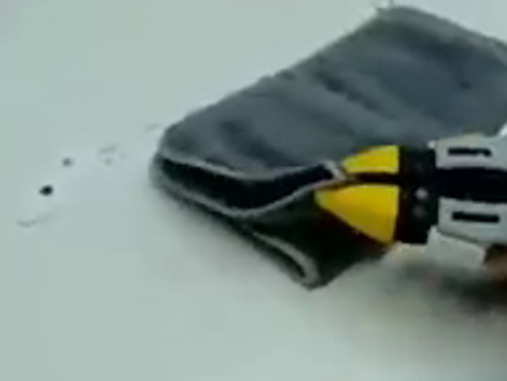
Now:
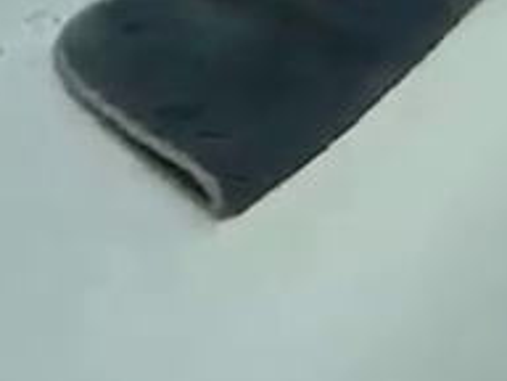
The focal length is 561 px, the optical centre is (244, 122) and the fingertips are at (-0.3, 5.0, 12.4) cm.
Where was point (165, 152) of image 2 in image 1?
[268, 238]
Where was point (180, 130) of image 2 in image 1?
[279, 223]
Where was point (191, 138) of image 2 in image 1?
[288, 229]
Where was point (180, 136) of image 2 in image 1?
[279, 227]
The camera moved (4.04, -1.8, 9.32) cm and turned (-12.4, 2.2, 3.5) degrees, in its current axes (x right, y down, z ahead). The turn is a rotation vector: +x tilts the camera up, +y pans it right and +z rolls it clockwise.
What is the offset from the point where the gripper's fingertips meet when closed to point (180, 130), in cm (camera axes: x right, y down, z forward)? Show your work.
In image 1: (279, 223)
Lens distortion: small
Without the rotation = (279, 223) rotated by (12.4, -2.2, -3.5) degrees = (259, 99)
Shift in x = 259 - 180 = 79 px
Pixels from centre = 259 - 244 = 15 px
Depth = (focal length * move right - pixels from centre * move ahead) / shift = (561 * 4.04 - 15 * 9.32) / 79 = (2266.44 - 139.8) / 79 = 2126.64 / 79 = 26.9 cm
Right of the camera = (x - centre x) * depth / focal length = (180 - 244) * 26.9 / 561 = -3.1 cm
Down from the camera = (y - centre y) * depth / focal length = (130 - 122) * 26.9 / 561 = 0.4 cm
Offset = (right, down, depth) - fingertips = (-3.1, 0.4, 26.9) - (-0.3, 5.0, 12.4) = (-2.8, -4.6, 14.5) cm
Between the fingers? no
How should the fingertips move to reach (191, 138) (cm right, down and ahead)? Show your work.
In image 1: (288, 229)
Lens distortion: small
Without the rotation = (288, 229) rotated by (12.4, -2.2, -3.5) degrees = (268, 104)
Shift in x = 268 - 191 = 77 px
Pixels from centre = 268 - 244 = 24 px
Depth = (focal length * move right - pixels from centre * move ahead) / shift = (561 * 4.04 - 24 * 9.32) / 77 = (2266.44 - 223.68) / 77 = 2042.76 / 77 = 26.5 cm
Right of the camera = (x - centre x) * depth / focal length = (191 - 244) * 26.5 / 561 = -2.5 cm
Down from the camera = (y - centre y) * depth / focal length = (138 - 122) * 26.5 / 561 = 0.8 cm
Offset = (right, down, depth) - fingertips = (-2.5, 0.8, 26.5) - (-0.3, 5.0, 12.4) = (-2.2, -4.2, 14.1) cm
Between the fingers? no
